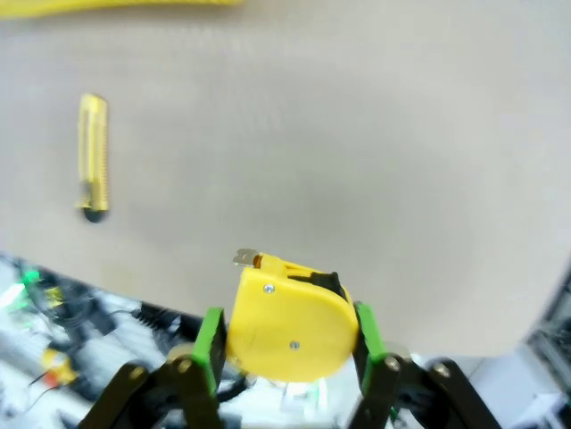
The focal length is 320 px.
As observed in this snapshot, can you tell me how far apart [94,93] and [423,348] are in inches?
19.96

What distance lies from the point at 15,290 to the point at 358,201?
716mm

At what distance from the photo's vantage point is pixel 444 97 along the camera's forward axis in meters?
0.27

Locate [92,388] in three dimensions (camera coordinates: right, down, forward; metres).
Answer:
(-0.493, 0.417, 0.647)

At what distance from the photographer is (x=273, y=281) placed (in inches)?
4.72

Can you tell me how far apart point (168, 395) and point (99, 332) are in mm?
627

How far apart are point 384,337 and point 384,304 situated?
5.4 centimetres

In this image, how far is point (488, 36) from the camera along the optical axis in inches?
9.55

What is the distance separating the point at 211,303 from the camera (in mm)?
375

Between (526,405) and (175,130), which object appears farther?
(526,405)

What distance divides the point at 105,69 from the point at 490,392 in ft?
6.99

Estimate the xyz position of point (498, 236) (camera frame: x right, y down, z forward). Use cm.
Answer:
(24.9, 1.4, 32.6)

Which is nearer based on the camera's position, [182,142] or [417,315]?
[182,142]

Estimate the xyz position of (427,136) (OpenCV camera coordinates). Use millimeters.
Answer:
(138, -85, 289)

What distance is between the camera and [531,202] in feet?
1.01

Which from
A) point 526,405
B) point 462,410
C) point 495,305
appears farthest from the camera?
point 526,405

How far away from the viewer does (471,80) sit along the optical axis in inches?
10.36

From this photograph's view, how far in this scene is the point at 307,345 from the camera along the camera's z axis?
123mm

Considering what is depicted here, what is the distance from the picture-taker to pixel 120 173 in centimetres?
31.8

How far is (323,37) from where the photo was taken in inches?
10.19

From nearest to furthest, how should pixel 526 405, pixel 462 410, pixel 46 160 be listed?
pixel 462 410, pixel 46 160, pixel 526 405

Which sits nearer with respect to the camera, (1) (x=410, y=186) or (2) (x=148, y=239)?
(1) (x=410, y=186)

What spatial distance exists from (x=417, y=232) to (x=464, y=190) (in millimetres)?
68
